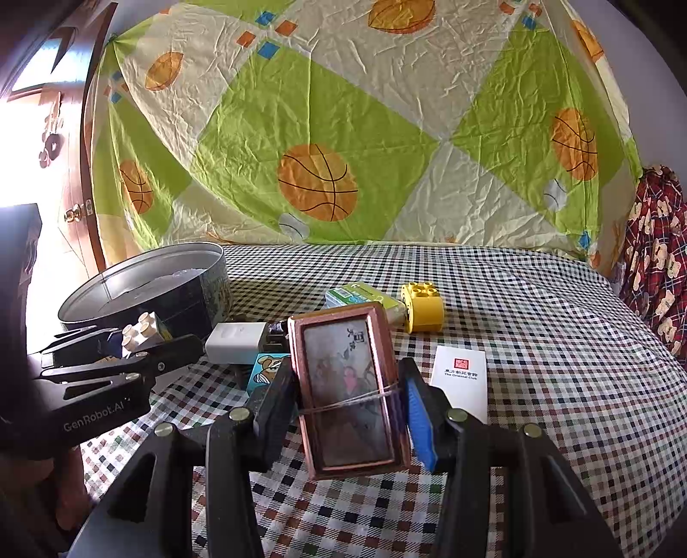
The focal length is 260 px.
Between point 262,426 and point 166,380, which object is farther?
point 166,380

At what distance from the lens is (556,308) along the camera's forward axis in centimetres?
27.6

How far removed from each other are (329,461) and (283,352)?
4.82 inches

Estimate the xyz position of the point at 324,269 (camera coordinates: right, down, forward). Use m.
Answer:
(-0.035, -0.041, 0.421)

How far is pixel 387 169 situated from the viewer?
1.443 ft

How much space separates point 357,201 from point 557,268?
1.323 feet

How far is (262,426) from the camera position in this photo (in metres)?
0.07

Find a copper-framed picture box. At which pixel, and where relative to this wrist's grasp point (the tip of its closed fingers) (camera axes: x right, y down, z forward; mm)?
(350,386), offset (0, -1, -29)

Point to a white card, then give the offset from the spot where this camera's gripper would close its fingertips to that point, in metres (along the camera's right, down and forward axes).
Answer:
(459, 382), offset (0.073, 0.021, 0.028)

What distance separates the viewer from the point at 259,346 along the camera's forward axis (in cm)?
19.0

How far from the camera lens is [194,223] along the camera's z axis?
55.3 centimetres

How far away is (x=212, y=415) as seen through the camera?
16.5 centimetres

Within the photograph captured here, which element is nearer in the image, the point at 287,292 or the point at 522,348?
the point at 522,348

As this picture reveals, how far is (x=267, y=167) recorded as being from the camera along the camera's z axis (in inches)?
18.12

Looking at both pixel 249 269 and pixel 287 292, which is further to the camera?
pixel 249 269

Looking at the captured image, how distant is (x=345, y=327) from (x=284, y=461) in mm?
100

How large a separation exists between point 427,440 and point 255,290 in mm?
333

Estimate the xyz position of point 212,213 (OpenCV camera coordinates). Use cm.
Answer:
(-31.4, -19.2, 54.1)

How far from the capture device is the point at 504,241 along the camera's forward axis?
0.45 m
